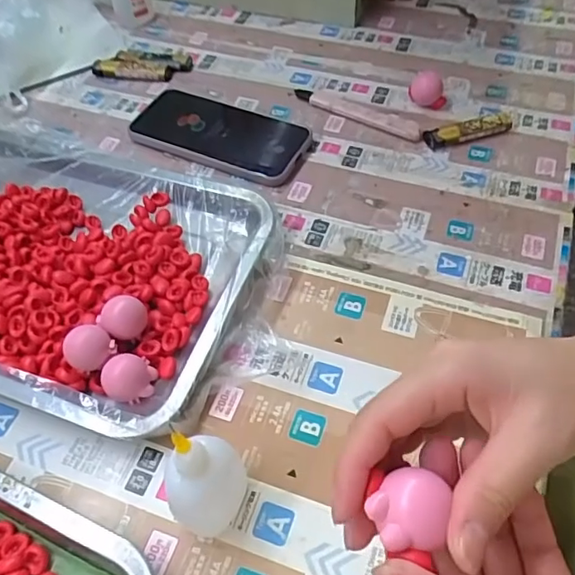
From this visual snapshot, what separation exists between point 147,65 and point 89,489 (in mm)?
436

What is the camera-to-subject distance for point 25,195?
0.450 metres

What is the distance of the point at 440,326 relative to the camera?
1.228 ft

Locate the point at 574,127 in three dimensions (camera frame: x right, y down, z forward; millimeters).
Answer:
(264, -147, 498)

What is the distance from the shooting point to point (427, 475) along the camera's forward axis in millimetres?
192

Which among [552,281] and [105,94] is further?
[105,94]

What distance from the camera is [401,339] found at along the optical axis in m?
0.371

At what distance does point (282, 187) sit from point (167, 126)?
131 mm

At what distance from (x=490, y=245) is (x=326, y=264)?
0.423 feet

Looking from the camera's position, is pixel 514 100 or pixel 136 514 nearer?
pixel 136 514

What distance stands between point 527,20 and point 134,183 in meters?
0.482

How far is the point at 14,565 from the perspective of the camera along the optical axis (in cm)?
29.1

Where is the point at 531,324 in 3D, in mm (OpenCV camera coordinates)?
(168, 25, 373)

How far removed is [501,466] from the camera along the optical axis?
0.605ft

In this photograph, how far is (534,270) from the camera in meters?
0.403

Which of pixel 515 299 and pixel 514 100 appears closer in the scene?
pixel 515 299

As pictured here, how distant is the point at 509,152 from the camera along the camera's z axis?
1.580 ft

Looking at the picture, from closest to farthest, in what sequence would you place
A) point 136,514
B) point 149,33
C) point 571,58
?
point 136,514, point 571,58, point 149,33

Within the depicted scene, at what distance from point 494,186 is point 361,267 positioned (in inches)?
5.70

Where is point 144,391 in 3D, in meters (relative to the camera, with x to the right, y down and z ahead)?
(-0.090, 0.066, 0.342)

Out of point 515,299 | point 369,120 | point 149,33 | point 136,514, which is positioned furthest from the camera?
point 149,33

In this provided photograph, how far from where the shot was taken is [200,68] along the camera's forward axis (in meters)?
0.589

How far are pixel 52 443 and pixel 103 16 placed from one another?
537 mm
